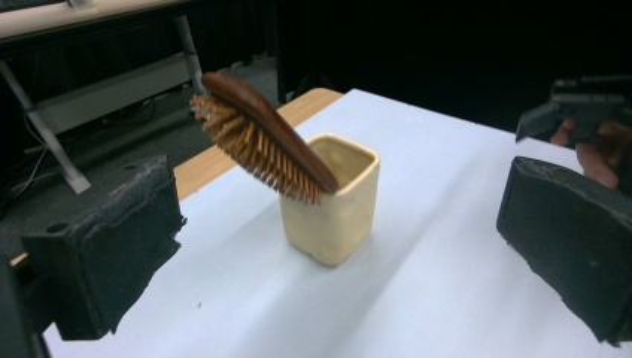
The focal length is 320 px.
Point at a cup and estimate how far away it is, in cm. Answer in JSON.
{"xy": [325, 227], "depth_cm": 30.4}
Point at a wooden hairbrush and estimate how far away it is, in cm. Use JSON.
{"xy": [254, 134], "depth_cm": 20.9}
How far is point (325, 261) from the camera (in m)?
0.339
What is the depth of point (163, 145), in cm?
169.3
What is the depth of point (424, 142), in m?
0.521
